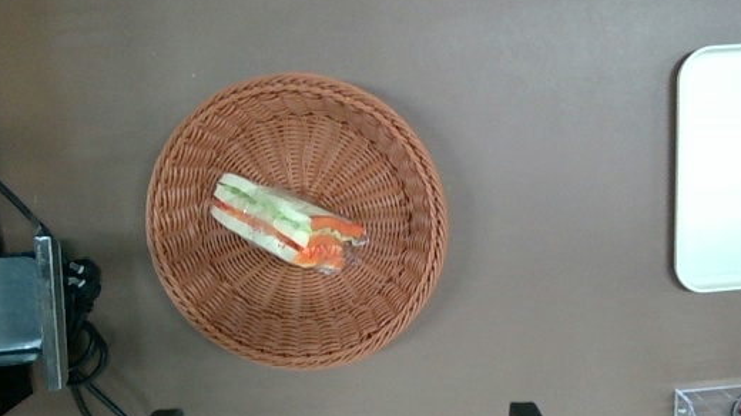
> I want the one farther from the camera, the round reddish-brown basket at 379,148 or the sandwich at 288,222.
the round reddish-brown basket
